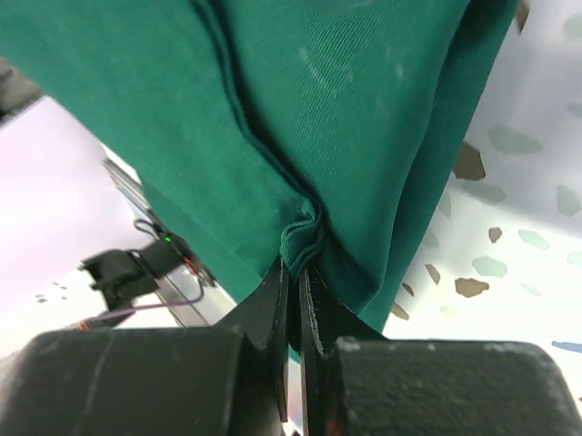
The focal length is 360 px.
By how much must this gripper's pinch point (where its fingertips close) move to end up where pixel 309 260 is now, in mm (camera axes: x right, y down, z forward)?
(6, -4, -16)

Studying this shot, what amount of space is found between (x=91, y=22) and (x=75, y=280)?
0.47m

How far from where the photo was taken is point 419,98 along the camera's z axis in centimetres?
10.7

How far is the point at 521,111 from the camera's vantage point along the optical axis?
11.4cm

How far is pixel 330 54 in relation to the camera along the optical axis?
0.11m

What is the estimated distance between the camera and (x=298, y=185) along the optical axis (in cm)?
14.1

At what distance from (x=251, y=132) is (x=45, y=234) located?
78.5 centimetres

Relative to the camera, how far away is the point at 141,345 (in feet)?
0.11

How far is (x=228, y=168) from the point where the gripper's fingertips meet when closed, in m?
0.05

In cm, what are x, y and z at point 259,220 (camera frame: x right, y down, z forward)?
(-1.7, -0.1, 15.4)

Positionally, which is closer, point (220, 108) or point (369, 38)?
point (369, 38)

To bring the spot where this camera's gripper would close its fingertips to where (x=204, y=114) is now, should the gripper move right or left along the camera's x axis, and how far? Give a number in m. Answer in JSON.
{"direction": "left", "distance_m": 0.037}

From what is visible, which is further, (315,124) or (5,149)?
(5,149)

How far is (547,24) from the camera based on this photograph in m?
0.10

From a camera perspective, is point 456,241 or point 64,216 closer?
point 456,241

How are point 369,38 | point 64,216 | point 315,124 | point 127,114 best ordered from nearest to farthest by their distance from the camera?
1. point 369,38
2. point 315,124
3. point 127,114
4. point 64,216

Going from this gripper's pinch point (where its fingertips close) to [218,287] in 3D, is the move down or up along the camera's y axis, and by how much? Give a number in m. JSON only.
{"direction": "down", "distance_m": 0.092}

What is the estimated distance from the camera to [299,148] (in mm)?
133

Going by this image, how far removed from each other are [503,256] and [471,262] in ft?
0.06

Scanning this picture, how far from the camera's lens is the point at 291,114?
12.9 cm

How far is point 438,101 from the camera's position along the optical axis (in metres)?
0.12

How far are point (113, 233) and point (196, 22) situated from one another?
828 millimetres

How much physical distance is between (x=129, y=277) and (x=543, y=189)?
1.819 feet

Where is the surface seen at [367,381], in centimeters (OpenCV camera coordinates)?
(0.7, 1.5, 3.4)

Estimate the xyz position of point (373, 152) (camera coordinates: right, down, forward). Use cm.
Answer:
(2.5, -2.4, 11.8)

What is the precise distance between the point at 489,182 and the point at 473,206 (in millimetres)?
15

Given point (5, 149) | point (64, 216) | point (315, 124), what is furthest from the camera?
point (64, 216)
